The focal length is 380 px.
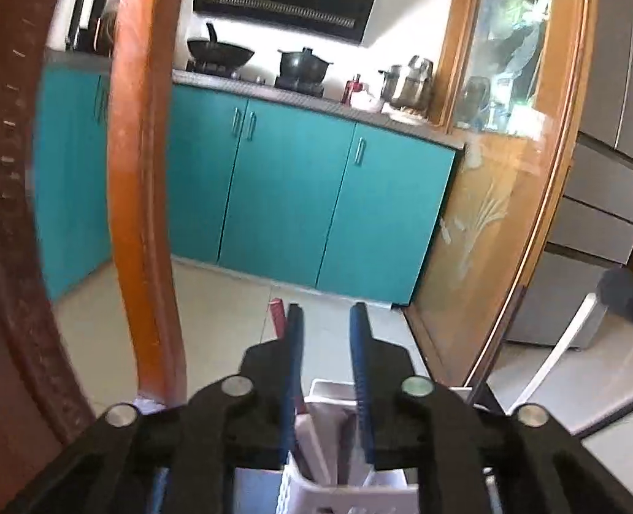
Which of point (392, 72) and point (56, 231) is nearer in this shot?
point (56, 231)

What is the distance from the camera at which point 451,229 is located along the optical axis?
4.558ft

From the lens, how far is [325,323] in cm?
144.1

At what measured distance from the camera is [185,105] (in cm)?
130.8

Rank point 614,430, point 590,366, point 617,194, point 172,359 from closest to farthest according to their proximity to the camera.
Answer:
point 172,359 → point 614,430 → point 617,194 → point 590,366

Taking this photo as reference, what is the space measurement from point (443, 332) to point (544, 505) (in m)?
1.305

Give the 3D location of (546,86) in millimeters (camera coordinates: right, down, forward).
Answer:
(652, -465, 836)

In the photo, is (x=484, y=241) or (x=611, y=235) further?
(x=611, y=235)

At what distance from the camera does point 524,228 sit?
892 millimetres

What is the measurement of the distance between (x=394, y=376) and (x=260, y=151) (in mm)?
1387

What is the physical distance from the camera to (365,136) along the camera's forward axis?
1.363 meters

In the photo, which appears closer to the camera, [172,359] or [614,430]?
[172,359]

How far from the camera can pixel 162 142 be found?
8.55 inches

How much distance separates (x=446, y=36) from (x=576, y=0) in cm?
108.0

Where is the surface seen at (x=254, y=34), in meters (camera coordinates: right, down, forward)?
(-0.312, -1.081, 1.593)

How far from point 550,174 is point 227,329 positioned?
1093 mm

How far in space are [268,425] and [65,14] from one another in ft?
3.764

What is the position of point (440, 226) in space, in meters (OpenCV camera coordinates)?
(0.516, -0.121, 1.504)

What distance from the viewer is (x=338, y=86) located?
5.664ft

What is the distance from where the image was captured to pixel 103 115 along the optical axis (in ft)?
3.315

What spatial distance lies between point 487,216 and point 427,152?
0.408 metres

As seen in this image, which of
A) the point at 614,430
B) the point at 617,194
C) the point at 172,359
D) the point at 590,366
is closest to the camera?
the point at 172,359

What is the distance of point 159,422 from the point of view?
7.3 cm
